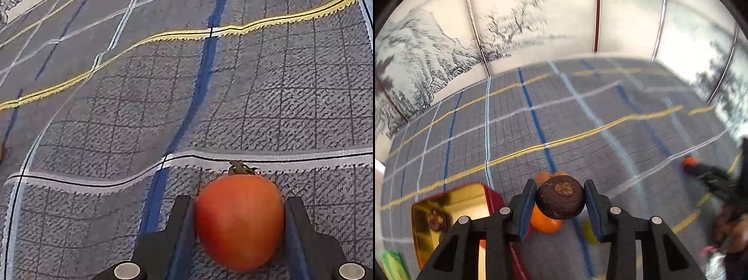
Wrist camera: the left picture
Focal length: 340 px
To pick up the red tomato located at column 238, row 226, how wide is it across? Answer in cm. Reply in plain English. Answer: About 3.2 centimetres, judging by the image.
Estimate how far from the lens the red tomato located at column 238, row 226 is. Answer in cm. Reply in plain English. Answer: That's 10.4 centimetres.
